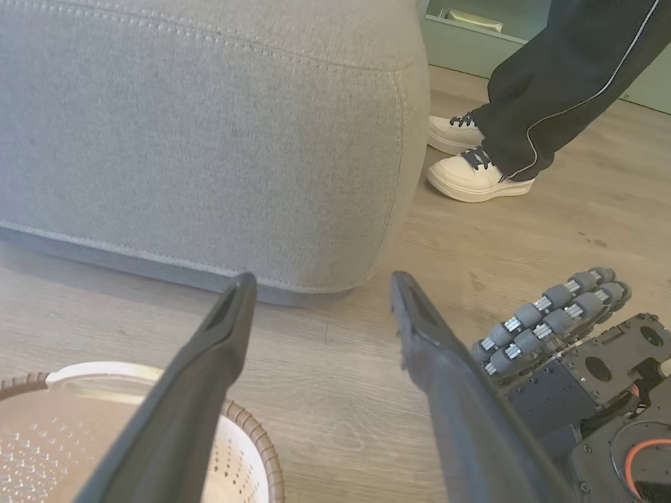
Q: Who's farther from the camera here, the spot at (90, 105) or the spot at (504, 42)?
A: The spot at (504, 42).
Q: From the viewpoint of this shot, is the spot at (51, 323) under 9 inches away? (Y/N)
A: N.
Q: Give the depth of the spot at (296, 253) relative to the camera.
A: 12.9 inches.
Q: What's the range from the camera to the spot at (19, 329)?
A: 15.6 inches.
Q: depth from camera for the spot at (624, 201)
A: 37.4 inches.
